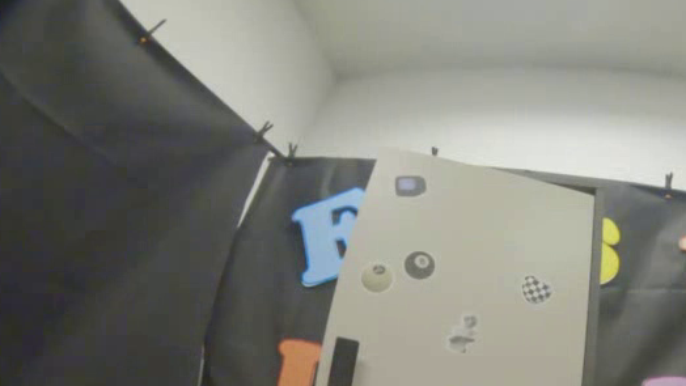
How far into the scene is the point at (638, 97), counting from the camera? About 5.8 feet
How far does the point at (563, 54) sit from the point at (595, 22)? About 1.0 feet
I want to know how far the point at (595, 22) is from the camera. About 5.8 feet
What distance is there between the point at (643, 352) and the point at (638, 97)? About 5.3 feet
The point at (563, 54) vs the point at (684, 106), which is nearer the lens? The point at (684, 106)
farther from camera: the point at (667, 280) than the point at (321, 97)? No
